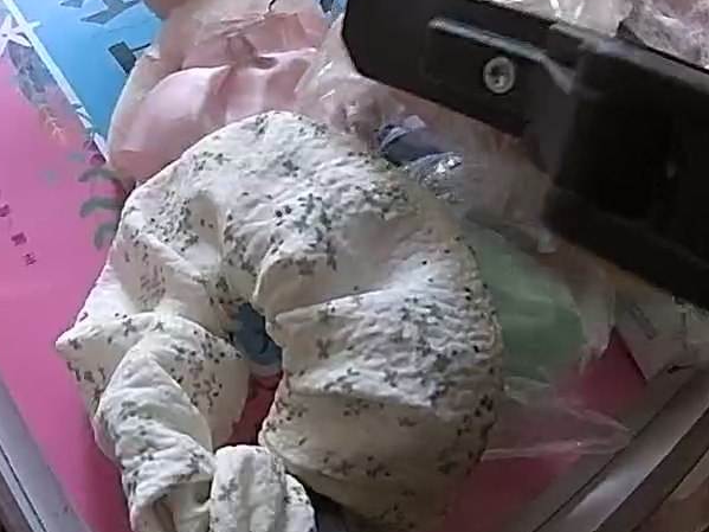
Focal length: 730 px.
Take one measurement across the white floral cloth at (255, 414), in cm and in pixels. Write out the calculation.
Actual size ≈ 6.8 cm
Endpoints: (87, 296), (414, 526)
Size in the image = √((414 − 87)² + (526 − 296)²) = 400 px
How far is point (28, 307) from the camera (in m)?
0.152
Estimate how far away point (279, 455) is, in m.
0.106
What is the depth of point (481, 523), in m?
0.149
